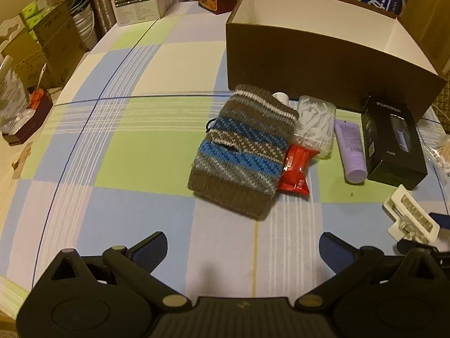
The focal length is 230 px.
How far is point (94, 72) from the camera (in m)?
0.39
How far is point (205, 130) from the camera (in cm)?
31.6
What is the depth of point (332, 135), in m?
0.29
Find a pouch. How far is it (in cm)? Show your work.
Position in the image: (243, 149)
Opposite edges: (205, 134), (283, 163)
Size in the image = √((283 - 205)² + (163 - 134)²) = 83 px
Real size ≈ 9.0 cm
Depth = focal length · real size / size in the image = 230 · 9.0 / 83 = 24.9 cm
